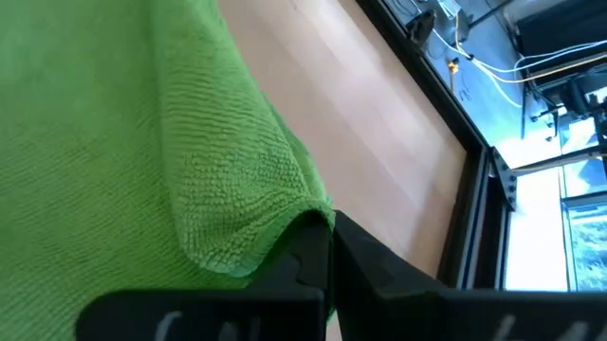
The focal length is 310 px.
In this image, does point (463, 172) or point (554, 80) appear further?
point (554, 80)

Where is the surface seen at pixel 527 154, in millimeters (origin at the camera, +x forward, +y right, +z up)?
(3249, 2394, 149)

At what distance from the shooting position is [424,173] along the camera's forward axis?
317mm

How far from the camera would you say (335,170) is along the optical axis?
9.48 inches

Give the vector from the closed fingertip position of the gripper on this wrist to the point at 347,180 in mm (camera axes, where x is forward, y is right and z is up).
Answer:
(136, 25, 9)

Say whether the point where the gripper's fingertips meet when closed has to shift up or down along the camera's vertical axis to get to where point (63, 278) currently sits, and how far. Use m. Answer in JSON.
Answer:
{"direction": "down", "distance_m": 0.025}

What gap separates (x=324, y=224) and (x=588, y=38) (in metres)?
4.96

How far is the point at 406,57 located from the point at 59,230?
0.36 meters

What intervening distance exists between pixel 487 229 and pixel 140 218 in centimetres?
34.5

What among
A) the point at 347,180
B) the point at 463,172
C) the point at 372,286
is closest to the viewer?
the point at 372,286

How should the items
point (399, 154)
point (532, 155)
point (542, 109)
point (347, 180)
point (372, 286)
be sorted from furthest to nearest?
point (542, 109) → point (532, 155) → point (399, 154) → point (347, 180) → point (372, 286)

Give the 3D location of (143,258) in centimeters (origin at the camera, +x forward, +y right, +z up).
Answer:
(13.4, -6.9, -3.9)

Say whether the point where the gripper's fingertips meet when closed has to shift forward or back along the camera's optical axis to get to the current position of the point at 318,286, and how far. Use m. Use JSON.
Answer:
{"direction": "back", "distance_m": 0.053}

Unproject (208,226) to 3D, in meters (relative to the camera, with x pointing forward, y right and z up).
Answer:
(0.117, -0.036, -0.022)

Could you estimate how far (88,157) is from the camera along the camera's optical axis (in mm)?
138

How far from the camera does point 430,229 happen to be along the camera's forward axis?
293mm

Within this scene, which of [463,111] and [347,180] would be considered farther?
[463,111]

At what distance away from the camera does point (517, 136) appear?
10.637 feet

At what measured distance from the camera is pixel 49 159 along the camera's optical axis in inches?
5.16

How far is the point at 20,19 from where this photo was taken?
0.14m

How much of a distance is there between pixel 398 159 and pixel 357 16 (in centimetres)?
16.4

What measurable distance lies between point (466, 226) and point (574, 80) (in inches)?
182.70

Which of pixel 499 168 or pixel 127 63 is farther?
pixel 499 168

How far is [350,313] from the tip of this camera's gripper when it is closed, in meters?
0.03

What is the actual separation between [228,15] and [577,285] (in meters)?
4.32

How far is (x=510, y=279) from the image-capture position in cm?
34.4

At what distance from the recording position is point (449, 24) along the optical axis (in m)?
2.86
